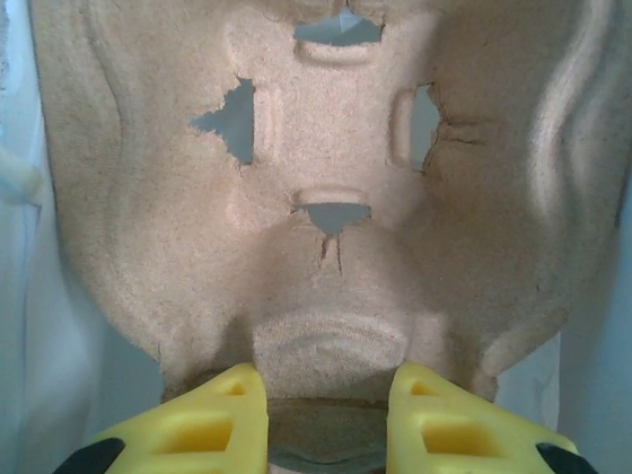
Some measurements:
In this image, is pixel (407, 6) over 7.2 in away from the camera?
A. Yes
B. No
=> B
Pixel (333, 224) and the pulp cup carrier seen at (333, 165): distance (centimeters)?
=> 1.4 cm
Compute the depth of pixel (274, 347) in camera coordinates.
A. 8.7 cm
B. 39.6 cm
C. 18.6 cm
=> A
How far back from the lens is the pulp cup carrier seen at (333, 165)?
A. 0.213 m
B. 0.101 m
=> B
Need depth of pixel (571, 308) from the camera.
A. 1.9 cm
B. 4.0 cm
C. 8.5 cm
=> C
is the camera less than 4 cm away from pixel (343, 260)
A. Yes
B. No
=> B
